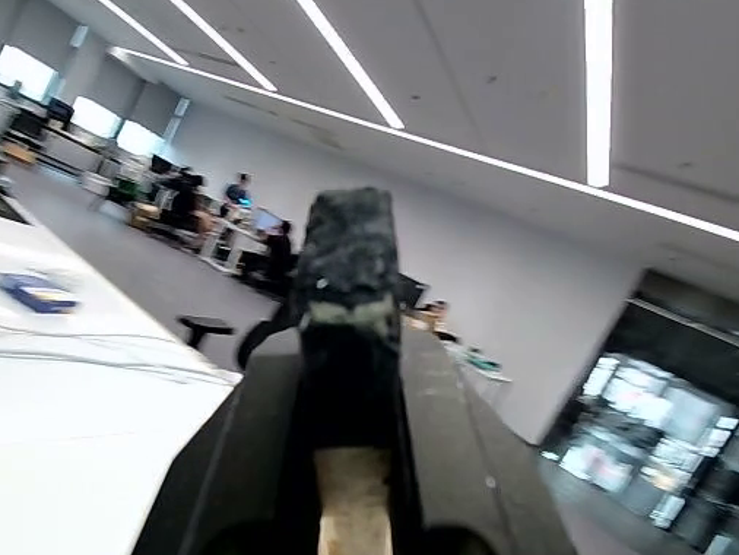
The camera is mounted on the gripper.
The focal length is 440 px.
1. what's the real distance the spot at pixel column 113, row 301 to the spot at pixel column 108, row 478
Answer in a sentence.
The real-world distance between the spot at pixel column 113, row 301 and the spot at pixel column 108, row 478 is approximately 576 millimetres.
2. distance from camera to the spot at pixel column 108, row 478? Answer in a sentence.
Measured from the camera, the spot at pixel column 108, row 478 is 429 millimetres away.
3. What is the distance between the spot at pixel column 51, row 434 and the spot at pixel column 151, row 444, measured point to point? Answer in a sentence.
As the crow flies, the spot at pixel column 51, row 434 to the spot at pixel column 151, row 444 is 106 millimetres.
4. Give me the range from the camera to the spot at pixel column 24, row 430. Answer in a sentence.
In camera coordinates, the spot at pixel column 24, row 430 has a depth of 433 millimetres.
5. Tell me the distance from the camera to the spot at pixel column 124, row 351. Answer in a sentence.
Measured from the camera, the spot at pixel column 124, row 351 is 718 millimetres away.
